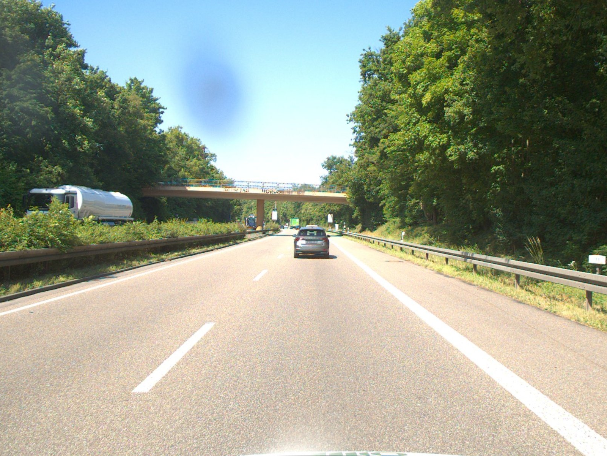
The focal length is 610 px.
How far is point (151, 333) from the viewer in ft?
29.2

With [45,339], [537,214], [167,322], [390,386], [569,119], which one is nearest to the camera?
[390,386]

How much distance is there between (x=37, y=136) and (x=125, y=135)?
16.1 m

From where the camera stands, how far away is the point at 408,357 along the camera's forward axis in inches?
286

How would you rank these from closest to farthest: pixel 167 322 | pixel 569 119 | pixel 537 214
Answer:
pixel 167 322 < pixel 569 119 < pixel 537 214

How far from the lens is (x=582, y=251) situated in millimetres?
18494

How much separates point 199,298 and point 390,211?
5700 cm

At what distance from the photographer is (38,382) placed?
6110 mm

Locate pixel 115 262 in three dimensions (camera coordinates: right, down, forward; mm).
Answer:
(-6520, 1142, 21556)

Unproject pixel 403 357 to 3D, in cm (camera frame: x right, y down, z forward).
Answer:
(120, 148, 734)

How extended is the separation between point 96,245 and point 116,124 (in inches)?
2310

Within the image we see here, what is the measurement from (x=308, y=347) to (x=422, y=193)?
37503 mm

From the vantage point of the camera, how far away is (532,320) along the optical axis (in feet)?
33.6

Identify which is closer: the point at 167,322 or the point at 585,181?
the point at 167,322

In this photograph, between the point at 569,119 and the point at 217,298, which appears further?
the point at 569,119

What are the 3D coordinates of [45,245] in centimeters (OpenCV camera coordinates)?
(-650, 41, 1569)

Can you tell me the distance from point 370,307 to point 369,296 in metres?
2.18

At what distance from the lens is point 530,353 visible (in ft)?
24.7

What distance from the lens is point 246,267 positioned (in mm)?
23029

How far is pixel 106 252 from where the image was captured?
20104mm

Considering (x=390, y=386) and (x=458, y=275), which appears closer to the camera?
(x=390, y=386)

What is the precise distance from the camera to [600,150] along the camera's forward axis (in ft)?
62.6

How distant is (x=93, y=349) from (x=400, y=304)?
655 cm
